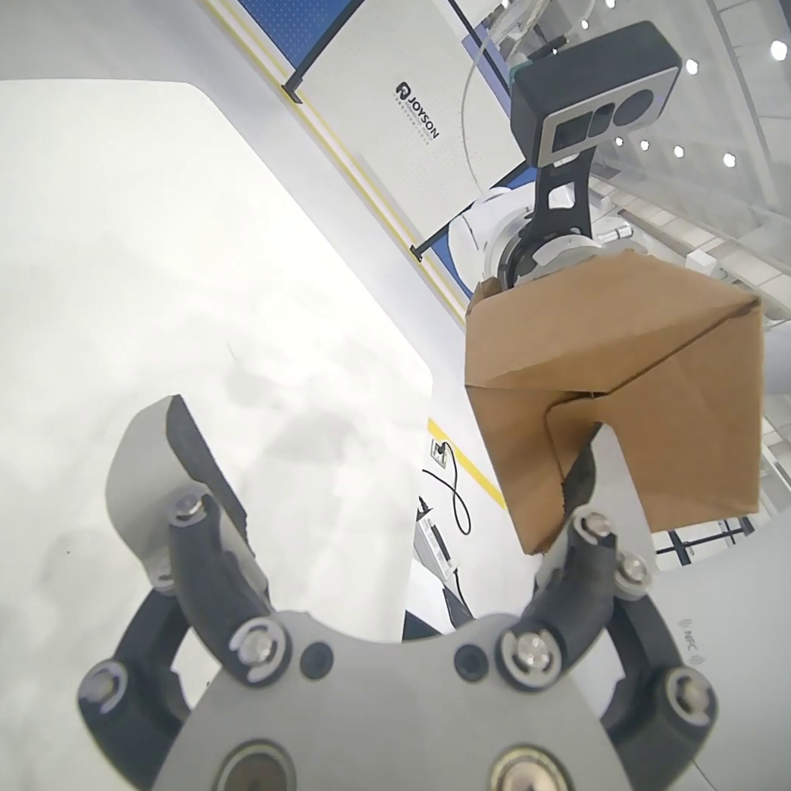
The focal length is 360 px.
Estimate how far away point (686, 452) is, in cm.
11.2
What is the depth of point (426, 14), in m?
2.06
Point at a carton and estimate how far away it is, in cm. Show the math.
Pixel: (638, 379)
Edges: (476, 420), (762, 370)
Apparent size = sqrt((762 - 476)^2 + (420 - 370)^2) = 290 px
Real size ≈ 8.2 cm
Distance from the camera = focal length * real size / apparent size = 360 * 8.2 / 290 = 10.2 cm
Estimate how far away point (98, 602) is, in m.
0.19
